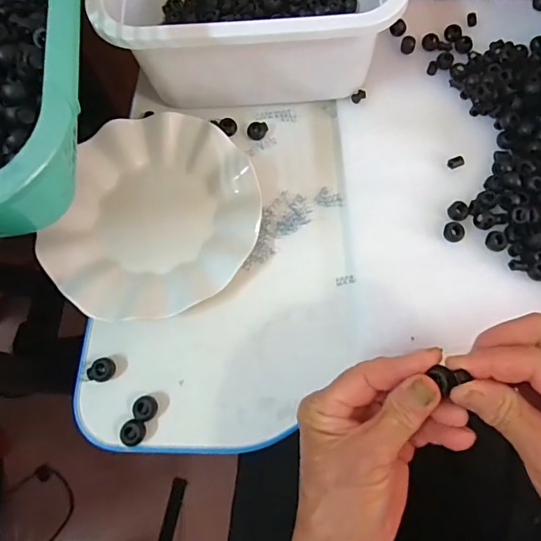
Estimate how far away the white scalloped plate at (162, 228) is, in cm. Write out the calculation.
Edges: (37, 233), (258, 233)
Real span ≈ 19.2 cm
Span in the image = 258 - 37 = 221 px
Focal length ≈ 460 px
Distance from the camera = focal length × real span / span in the image = 460 × 19.2 / 221 = 40.0 cm
